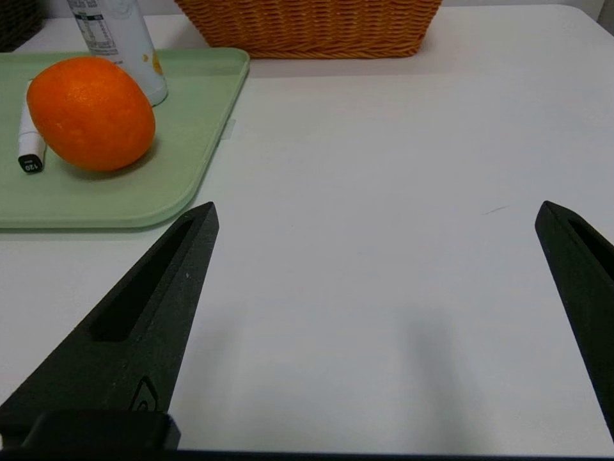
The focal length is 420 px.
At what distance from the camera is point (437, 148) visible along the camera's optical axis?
309 mm

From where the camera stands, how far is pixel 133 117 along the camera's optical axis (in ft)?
0.960

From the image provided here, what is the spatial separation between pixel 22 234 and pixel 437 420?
274 millimetres

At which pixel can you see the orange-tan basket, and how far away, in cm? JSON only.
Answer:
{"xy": [311, 26], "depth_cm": 41.0}

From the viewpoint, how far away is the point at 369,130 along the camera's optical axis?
1.102 ft

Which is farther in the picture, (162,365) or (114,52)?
(114,52)

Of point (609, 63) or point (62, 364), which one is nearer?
point (62, 364)

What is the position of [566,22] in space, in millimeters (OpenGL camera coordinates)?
(310, 248, -469)

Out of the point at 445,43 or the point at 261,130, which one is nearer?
the point at 261,130

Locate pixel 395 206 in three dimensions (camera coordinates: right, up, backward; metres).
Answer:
(0.058, 0.016, -0.268)

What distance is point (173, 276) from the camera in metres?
0.091

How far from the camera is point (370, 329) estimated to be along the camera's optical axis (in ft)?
0.676

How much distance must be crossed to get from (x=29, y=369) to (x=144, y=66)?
25.8cm

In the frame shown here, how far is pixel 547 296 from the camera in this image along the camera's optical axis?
0.208m

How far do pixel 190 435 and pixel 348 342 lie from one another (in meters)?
0.080

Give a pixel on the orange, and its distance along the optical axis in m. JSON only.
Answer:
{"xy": [91, 113], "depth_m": 0.274}

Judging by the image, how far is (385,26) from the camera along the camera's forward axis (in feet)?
1.312

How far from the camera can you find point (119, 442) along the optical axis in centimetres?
5.6

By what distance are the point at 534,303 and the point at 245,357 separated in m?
0.149
